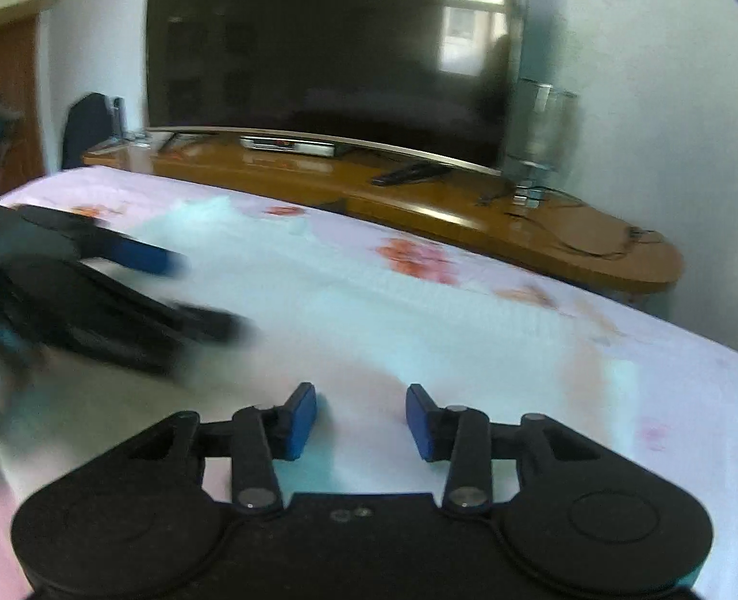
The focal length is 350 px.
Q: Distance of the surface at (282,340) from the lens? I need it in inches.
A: I'd say 7.9 in.
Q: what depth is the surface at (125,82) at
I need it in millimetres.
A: It's roughly 1362 mm from the lens.
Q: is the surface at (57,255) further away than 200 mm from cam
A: Nope.
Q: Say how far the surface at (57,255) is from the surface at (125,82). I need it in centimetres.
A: Estimated: 207.2 cm.
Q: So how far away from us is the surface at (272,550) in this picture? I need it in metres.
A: The camera is 0.043 m from the surface at (272,550).
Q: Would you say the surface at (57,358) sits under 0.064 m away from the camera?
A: Nope.
